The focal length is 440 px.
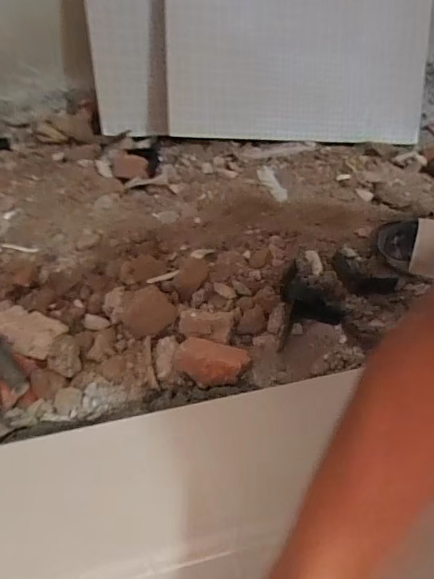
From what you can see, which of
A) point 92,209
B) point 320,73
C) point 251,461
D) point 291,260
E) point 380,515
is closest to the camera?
point 380,515

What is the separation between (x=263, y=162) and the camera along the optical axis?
2.986 ft

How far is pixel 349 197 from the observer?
81.2cm

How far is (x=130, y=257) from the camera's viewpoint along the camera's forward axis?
0.69 meters

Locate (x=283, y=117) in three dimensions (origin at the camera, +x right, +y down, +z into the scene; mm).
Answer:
(145, -370, 948)

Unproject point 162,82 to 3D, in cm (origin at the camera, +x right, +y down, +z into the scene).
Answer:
(-12.0, -45.9, 98.4)

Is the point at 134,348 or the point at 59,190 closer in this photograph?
the point at 134,348

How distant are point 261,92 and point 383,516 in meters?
0.86

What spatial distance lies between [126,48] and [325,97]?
44.1 centimetres

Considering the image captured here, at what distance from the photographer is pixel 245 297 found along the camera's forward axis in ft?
1.96

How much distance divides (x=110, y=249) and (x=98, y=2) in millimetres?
533

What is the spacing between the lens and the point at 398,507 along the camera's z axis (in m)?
0.25

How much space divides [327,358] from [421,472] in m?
0.30

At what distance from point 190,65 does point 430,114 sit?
640mm

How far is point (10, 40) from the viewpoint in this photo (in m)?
1.03

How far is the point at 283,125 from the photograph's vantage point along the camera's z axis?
3.122 ft

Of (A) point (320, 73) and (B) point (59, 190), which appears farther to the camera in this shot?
(A) point (320, 73)

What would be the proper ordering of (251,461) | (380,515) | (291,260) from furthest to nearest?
(291,260) > (251,461) > (380,515)

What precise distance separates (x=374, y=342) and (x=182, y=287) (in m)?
0.27

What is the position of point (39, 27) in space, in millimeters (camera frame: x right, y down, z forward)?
(-412, -610, 1043)

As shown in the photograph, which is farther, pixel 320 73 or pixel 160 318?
pixel 320 73

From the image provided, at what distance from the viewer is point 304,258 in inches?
26.61

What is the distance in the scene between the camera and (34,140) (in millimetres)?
968
